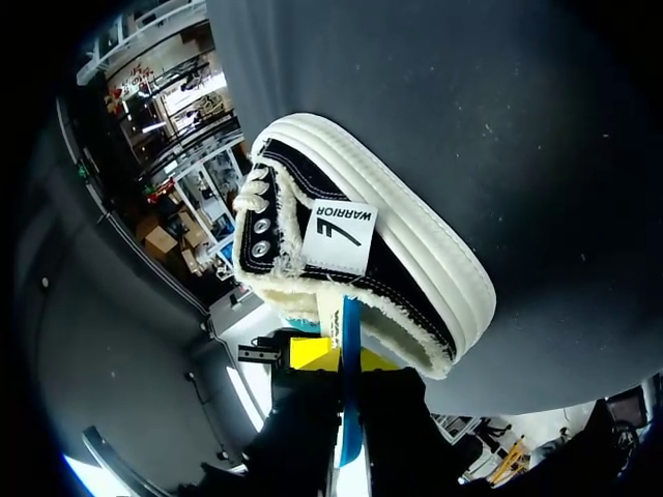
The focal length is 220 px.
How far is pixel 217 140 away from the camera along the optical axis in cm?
203.1

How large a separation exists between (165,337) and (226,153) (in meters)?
2.70

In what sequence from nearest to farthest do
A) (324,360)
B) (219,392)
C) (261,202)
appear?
(324,360) → (261,202) → (219,392)

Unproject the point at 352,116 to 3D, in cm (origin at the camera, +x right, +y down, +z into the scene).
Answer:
(0.4, -9.4, 11.6)

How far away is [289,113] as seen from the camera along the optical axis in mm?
183

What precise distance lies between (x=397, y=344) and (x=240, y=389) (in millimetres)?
3478

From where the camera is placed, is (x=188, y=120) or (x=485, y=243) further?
(x=188, y=120)

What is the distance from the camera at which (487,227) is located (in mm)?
85

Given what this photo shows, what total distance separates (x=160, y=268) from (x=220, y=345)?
1.68 meters

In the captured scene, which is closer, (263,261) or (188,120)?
(263,261)

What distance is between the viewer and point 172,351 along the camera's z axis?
227.9cm

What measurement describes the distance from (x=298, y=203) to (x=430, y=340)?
4.04 inches

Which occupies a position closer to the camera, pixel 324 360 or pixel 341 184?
pixel 324 360

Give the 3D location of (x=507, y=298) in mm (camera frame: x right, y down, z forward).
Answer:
(87, 19, 94)

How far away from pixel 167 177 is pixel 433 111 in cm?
283.0

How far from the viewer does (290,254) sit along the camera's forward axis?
10.6cm

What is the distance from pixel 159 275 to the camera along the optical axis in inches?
87.56

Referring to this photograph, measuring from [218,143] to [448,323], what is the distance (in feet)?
9.50

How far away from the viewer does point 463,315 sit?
9.2 centimetres

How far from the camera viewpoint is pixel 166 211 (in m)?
1.90

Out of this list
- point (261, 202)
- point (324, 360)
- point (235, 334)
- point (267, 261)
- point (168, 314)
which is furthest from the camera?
point (235, 334)

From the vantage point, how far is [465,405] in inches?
8.50

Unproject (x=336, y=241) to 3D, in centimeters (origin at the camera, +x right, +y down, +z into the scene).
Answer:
(-0.4, -1.0, 10.3)
